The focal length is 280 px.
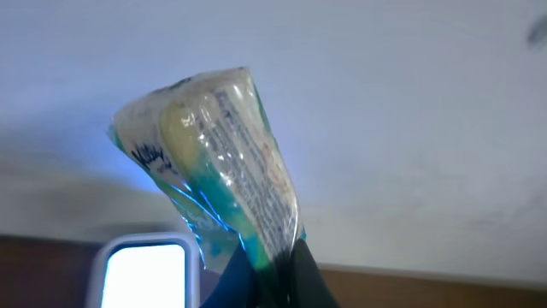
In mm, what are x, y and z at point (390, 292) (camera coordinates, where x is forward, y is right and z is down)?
(386, 167, 195)

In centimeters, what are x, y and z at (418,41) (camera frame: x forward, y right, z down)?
(17.9, 9.6, -7.2)

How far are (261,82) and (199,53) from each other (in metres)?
0.046

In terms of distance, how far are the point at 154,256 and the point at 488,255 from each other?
1.467 feet

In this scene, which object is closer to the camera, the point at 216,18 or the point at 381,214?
the point at 216,18

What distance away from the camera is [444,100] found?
20.9 centimetres

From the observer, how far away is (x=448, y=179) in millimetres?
270

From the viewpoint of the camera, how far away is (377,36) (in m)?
0.177

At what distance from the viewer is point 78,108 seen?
0.693ft

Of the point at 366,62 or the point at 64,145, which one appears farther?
the point at 64,145

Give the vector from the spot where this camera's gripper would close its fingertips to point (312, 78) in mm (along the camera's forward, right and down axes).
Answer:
(102, 30, -88)

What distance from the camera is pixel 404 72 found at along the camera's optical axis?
0.194 metres

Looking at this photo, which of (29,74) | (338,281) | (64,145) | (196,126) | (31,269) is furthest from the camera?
(338,281)

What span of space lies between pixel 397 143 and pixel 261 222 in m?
0.199

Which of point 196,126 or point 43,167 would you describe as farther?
point 43,167

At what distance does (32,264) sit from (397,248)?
441 mm

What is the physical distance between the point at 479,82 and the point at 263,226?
0.209 meters

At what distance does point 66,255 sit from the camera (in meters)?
0.324

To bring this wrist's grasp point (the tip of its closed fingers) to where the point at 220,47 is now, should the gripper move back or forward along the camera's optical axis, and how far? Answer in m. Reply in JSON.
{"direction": "forward", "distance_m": 0.087}

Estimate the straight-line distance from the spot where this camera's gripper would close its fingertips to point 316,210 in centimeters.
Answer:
21.7

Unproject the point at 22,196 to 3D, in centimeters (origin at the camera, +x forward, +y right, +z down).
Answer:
(28.1, -25.4, 4.4)

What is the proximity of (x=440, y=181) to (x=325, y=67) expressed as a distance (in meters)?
0.177

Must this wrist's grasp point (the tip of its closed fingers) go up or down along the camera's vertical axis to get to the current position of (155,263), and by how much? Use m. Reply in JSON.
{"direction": "down", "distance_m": 0.070}

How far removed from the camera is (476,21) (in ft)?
0.559

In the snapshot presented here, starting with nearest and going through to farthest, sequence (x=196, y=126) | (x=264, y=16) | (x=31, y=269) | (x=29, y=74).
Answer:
1. (x=196, y=126)
2. (x=264, y=16)
3. (x=29, y=74)
4. (x=31, y=269)

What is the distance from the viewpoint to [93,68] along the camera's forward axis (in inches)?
7.45

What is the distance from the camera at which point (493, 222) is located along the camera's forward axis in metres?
0.325
